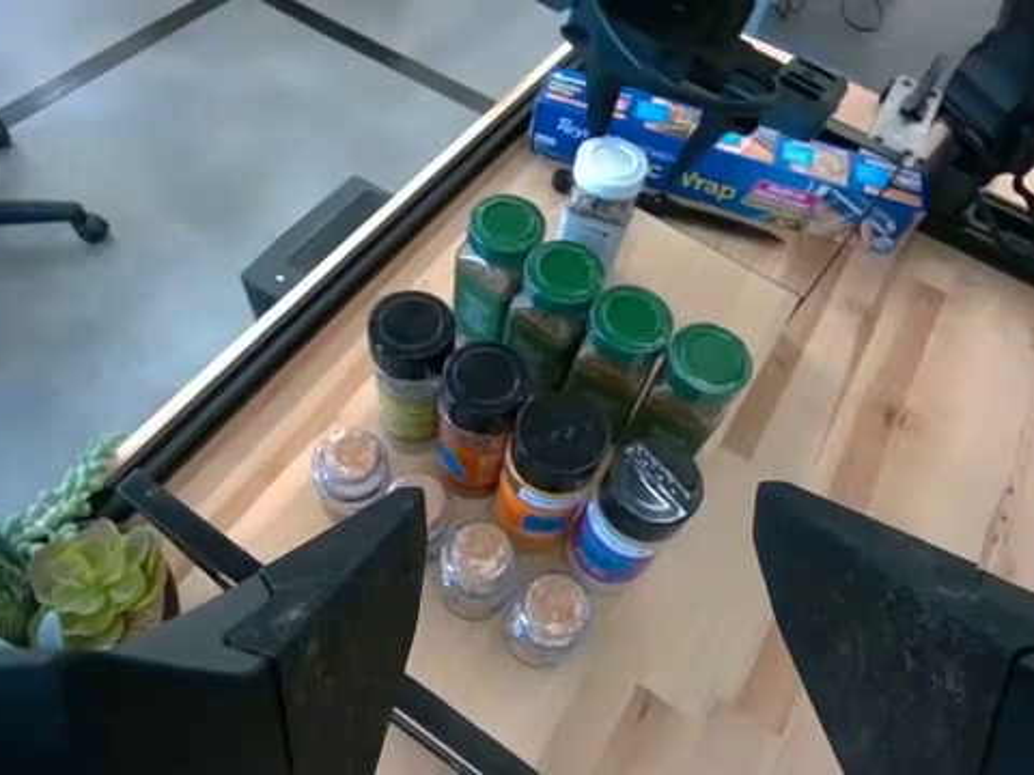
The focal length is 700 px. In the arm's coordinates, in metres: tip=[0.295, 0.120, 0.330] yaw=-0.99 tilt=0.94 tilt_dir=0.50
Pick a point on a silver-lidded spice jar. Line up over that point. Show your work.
Silver-lidded spice jar: pixel (552, 606)
Going straight down, the gripper lands at: (479, 757)
Error right in the picture ≈ 0.028 m
Error up in the picture ≈ 0.056 m
Picture right, in the arm's axes = (cos(yaw), sin(yaw)) = (cos(-0.99), sin(-0.99)) = (0.549, -0.836)
Picture up, in the arm's axes = (-sin(yaw), cos(yaw)) = (0.836, 0.549)
Move = error right × picture right + error up × picture up = 0.028 × (0.549, -0.836) + 0.056 × (0.836, 0.549) = (0.062, 0.007) m
New position = tip + move = (0.295, 0.120) + (0.062, 0.007) = (0.357, 0.127) m
Distance to move = √(0.062² + 0.007²) = 0.062 m
Lined up before the move (within 0.02 m)? 0.062 ≥ 0.02, so no
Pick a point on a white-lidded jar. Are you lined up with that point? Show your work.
White-lidded jar: pixel (610, 160)
Going straight down, the gripper lands at: (479, 757)
Error right in the picture ≈ 0.063 m
Error up in the picture ≈ 0.313 m
Picture right, in the arm's axes = (cos(yaw), sin(yaw)) = (cos(-0.99), sin(-0.99)) = (0.549, -0.836)
Picture up, in the arm's axes = (-sin(yaw), cos(yaw)) = (0.836, 0.549)
Move = error right × picture right + error up × picture up = 0.063 × (0.549, -0.836) + 0.313 × (0.836, 0.549) = (0.296, 0.119) m
New position = tip + move = (0.295, 0.120) + (0.296, 0.119) = (0.591, 0.239) m
Distance to move = √(0.296² + 0.119²) = 0.319 m
Lined up (within 0.02 m)? 0.319 ≥ 0.02, so no
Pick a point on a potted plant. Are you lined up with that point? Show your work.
Potted plant: pixel (50, 582)
Going straight down, the gripper lands at: (479, 757)
Error right in the picture ≈ -0.214 m
Error up in the picture ≈ 0.064 m
Picture right, in the arm's axes = (cos(yaw), sin(yaw)) = (cos(-0.99), sin(-0.99)) = (0.549, -0.836)
Picture up, in the arm's axes = (-sin(yaw), cos(yaw)) = (0.836, 0.549)
Move = error right × picture right + error up × picture up = -0.214 × (0.549, -0.836) + 0.064 × (0.836, 0.549) = (-0.064, 0.214) m
New position = tip + move = (0.295, 0.120) + (-0.064, 0.214) = (0.231, 0.334) m
Distance to move = √((-0.064)² + 0.214²) = 0.223 m
Lined up (within 0.02 m)? 0.223 ≥ 0.02, so no
